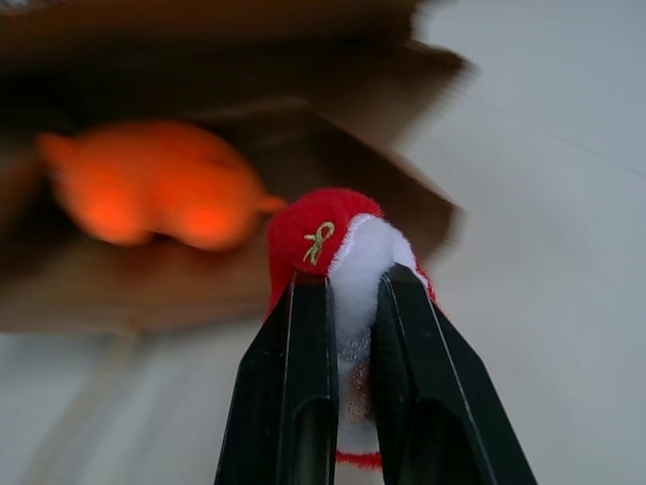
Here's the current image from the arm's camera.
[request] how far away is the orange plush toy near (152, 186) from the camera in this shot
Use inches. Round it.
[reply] 7
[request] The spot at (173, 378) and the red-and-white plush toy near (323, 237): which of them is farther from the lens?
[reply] spot at (173, 378)
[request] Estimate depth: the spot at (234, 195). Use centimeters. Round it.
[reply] 18
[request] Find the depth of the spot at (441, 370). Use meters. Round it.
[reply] 0.06
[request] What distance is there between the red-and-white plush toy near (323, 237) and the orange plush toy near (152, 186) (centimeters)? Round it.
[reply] 12
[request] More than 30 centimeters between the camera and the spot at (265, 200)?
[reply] no
